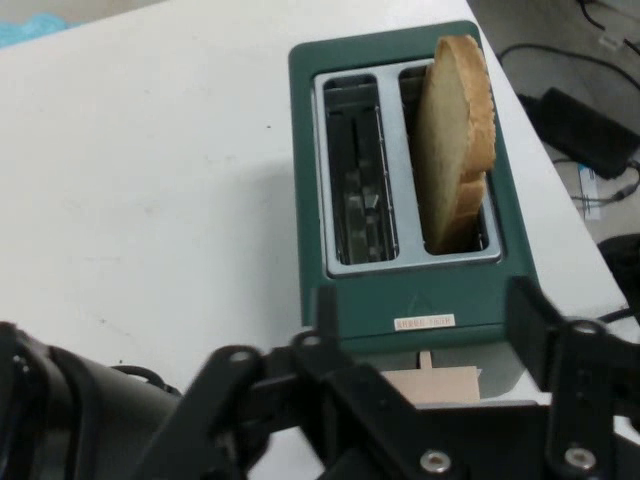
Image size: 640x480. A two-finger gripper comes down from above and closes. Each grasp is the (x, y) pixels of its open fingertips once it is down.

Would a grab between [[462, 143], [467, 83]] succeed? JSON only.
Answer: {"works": false, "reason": "too_narrow"}

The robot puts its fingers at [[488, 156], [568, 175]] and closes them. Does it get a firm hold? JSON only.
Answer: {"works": false, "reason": "finger_hits_object"}

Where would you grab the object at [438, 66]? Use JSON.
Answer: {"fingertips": [[425, 117], [504, 107]]}

